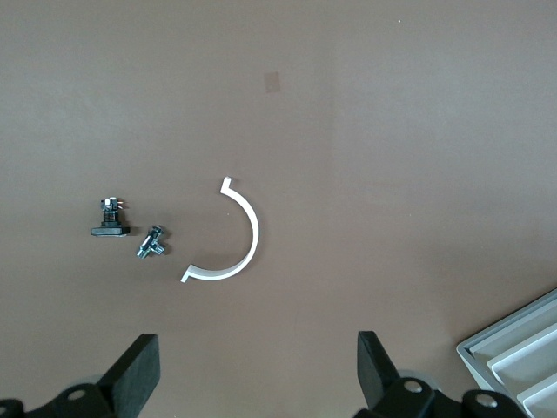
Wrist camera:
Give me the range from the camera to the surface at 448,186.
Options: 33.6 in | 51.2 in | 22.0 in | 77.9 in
22.0 in
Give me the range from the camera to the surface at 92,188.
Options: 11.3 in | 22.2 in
22.2 in
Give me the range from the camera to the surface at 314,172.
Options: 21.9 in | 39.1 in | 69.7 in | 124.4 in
21.9 in
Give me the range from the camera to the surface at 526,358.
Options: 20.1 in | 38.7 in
20.1 in
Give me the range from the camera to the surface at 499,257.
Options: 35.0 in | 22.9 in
22.9 in
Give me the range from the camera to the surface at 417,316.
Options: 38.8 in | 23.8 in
23.8 in
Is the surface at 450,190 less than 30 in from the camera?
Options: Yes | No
Yes
